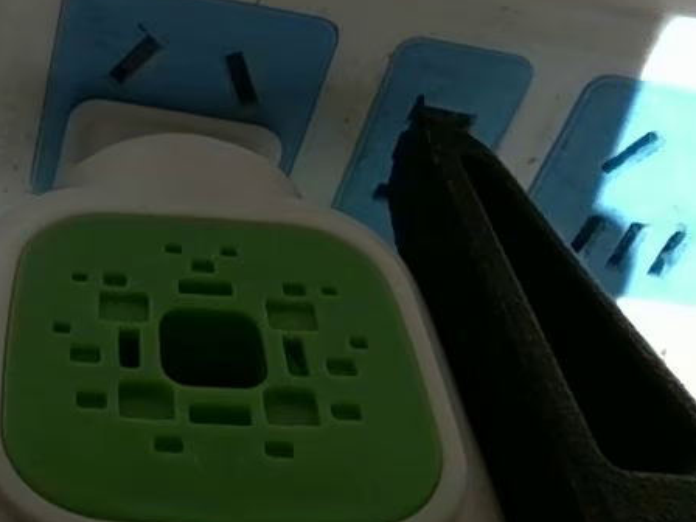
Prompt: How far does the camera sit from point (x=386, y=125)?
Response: 14.5 cm

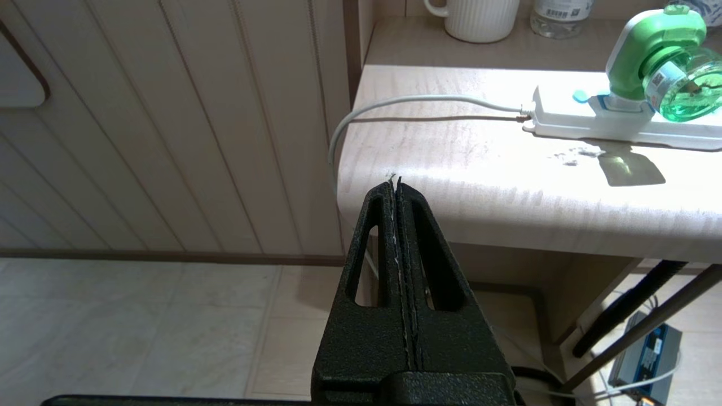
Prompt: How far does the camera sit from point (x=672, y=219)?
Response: 31.4 cm

